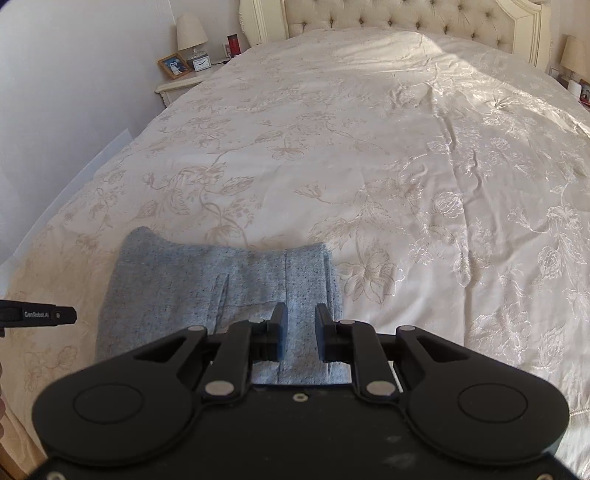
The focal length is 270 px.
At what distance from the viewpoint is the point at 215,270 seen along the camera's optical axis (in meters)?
0.306

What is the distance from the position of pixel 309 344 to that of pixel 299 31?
66.18 inches

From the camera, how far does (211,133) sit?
597mm

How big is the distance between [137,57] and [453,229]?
1.839 m

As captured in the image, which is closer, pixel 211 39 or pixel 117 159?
pixel 117 159

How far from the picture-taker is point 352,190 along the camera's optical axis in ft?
1.326

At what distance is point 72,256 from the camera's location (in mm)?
390

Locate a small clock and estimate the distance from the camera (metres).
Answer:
(201, 64), 1.381 metres

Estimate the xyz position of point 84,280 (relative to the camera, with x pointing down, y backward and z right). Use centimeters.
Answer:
(6.4, -35.1, -36.9)

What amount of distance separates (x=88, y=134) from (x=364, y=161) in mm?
1427

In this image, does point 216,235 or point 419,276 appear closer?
point 419,276

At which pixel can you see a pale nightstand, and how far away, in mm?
(177, 86), 1354 mm

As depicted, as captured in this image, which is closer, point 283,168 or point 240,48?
point 283,168

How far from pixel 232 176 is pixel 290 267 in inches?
9.86

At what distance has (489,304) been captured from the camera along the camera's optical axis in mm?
264

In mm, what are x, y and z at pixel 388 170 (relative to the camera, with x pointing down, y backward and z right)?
(-119, -430, 140)

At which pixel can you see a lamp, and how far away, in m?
(191, 34), 1.277 m

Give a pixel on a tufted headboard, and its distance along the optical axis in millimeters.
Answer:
(406, 16), 1037 millimeters

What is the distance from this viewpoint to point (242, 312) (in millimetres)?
263

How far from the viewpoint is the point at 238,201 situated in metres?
0.419

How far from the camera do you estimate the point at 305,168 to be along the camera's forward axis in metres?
0.454
